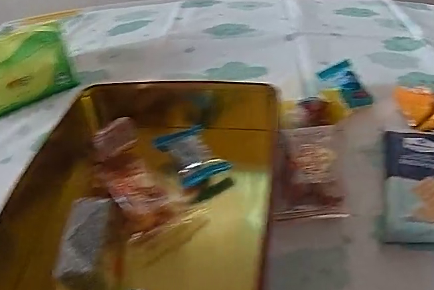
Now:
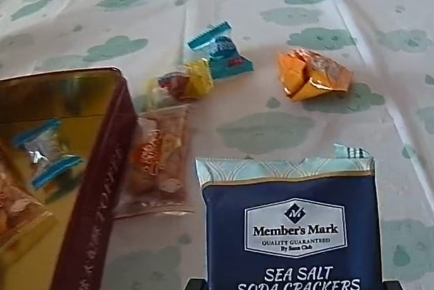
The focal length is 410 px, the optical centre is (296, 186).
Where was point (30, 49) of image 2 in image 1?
[139, 63]
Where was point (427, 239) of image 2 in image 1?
out of view
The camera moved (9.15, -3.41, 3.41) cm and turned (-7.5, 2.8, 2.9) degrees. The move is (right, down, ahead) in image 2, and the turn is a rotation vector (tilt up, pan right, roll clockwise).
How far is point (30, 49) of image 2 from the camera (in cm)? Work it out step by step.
Match in image 1: (139, 63)
Lens distortion: too large to triangulate
Estimated depth ≈ 38.3 cm
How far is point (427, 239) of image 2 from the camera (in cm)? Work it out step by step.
Match in image 1: out of view, so can't triangulate
Estimated depth ≈ 25.5 cm
